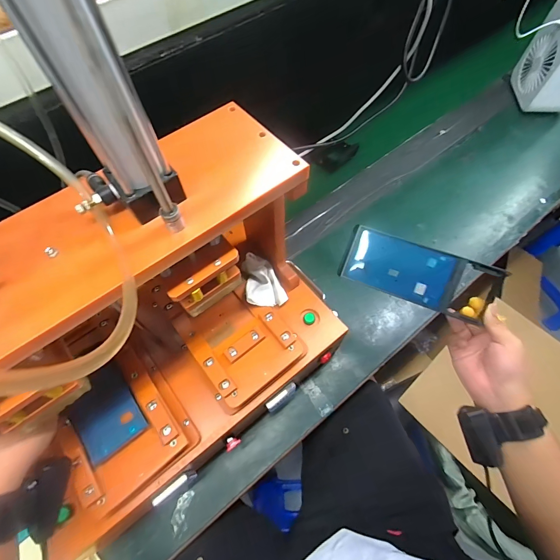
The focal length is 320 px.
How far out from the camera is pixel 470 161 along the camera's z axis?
807 mm

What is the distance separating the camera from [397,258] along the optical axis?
43.2cm

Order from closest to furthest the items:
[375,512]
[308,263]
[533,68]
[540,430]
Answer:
1. [540,430]
2. [375,512]
3. [308,263]
4. [533,68]

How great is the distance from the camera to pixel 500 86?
3.002ft

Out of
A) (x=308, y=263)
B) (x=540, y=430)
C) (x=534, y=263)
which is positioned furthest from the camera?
(x=534, y=263)

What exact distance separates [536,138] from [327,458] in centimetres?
95.9

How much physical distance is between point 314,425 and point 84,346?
0.361 m

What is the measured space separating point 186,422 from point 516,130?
3.465ft

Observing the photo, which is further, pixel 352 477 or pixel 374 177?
pixel 374 177

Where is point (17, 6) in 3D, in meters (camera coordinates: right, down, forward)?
(-0.116, -0.121, 0.142)

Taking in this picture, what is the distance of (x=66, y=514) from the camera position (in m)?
0.355

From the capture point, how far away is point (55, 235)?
252 millimetres

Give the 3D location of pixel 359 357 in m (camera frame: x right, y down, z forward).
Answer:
(0.138, 0.136, 0.553)

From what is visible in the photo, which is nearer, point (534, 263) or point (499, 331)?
point (499, 331)

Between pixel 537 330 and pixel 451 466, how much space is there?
44.7 cm

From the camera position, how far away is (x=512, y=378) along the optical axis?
1.338 ft

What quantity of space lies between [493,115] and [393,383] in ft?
2.645

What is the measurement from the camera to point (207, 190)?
27.7 cm

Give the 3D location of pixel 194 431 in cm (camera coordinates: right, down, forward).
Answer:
(-10.7, 18.9, 38.8)

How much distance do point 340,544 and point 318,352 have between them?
0.228 metres

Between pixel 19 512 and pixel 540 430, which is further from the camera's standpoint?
pixel 540 430

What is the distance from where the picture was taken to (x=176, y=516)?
0.456 metres

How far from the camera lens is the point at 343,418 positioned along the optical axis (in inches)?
22.25
